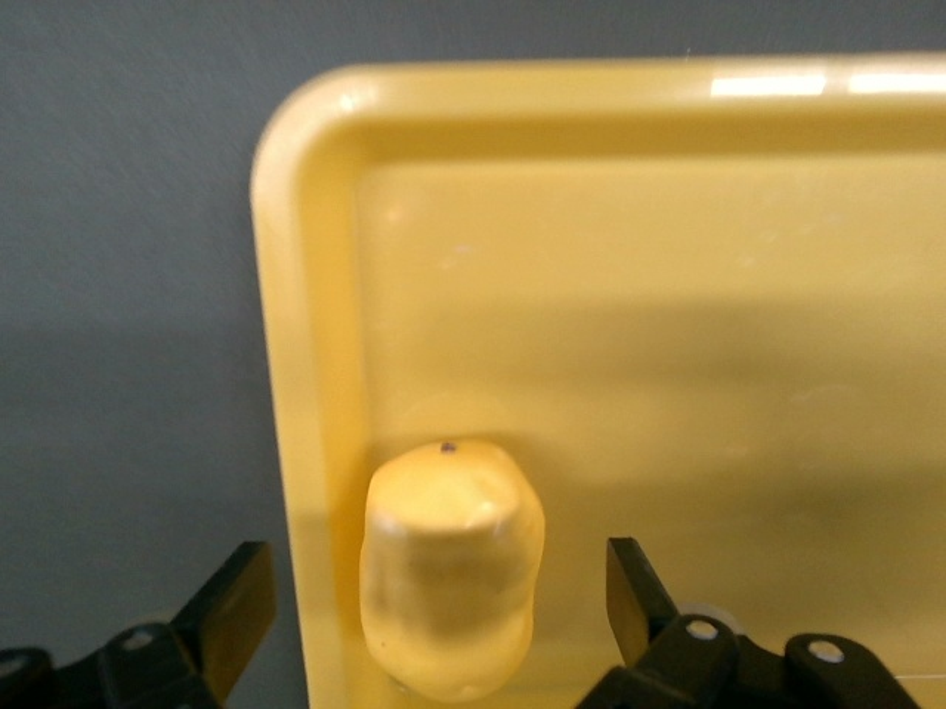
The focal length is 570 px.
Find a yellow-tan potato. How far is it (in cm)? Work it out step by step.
Pixel: (451, 570)
Edge pixels: (359, 560), (537, 579)
Apparent size = √((537 - 359)² + (579 - 560)²) = 179 px
Actual size ≈ 6.0 cm
Depth = focal length · actual size / apparent size = 570 · 6.0 / 179 = 19.1 cm
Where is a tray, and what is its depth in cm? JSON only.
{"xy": [665, 296], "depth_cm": 20.6}
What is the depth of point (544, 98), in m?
0.173
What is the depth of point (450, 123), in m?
0.179
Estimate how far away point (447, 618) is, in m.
0.183
